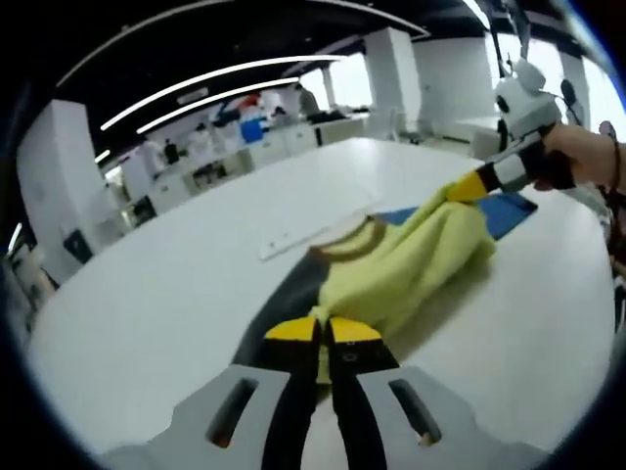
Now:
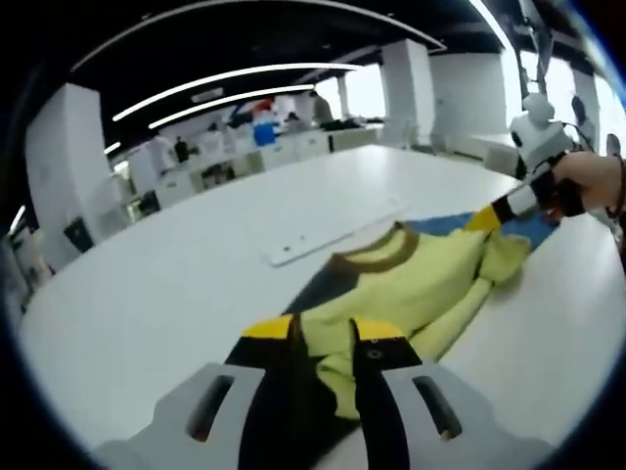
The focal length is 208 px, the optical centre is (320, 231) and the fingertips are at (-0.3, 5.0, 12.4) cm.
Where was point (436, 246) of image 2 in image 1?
[401, 236]
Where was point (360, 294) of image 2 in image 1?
[330, 285]
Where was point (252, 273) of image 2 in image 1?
[243, 269]
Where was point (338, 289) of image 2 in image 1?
[312, 281]
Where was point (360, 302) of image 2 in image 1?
[330, 292]
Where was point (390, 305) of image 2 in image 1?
[357, 294]
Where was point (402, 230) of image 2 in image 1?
[372, 222]
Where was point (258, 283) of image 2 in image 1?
[248, 277]
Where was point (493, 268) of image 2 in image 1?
[456, 256]
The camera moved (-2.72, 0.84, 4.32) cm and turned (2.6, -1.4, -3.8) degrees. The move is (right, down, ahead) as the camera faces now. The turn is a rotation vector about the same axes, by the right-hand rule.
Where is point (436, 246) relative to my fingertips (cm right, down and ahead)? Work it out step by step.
Same point in image 1: (401, 236)
Lens distortion: too large to triangulate
Depth by eye: about 24.0 cm
Right of the camera: about 15.1 cm
Down from the camera: about 2.0 cm
Offset = (right, down, depth) - fingertips = (15.1, 2.0, 24.0) - (-0.3, 5.0, 12.4) = (15.4, -3.0, 11.6) cm
Between the fingers? no
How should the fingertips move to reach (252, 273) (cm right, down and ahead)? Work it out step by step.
Same point in image 1: (243, 269)
Lens distortion: small
Without the rotation = (243, 269) rotated by (-2.6, 1.4, 3.8) degrees = (245, 273)
Shift in x = 245 - 252 = -7 px, too small to triangulate
Depth by eye: about 27.2 cm
Right of the camera: about -9.3 cm
Down from the camera: about 5.9 cm
Offset = (right, down, depth) - fingertips = (-9.3, 5.9, 27.2) - (-0.3, 5.0, 12.4) = (-9.0, 0.9, 14.8) cm
Between the fingers? no
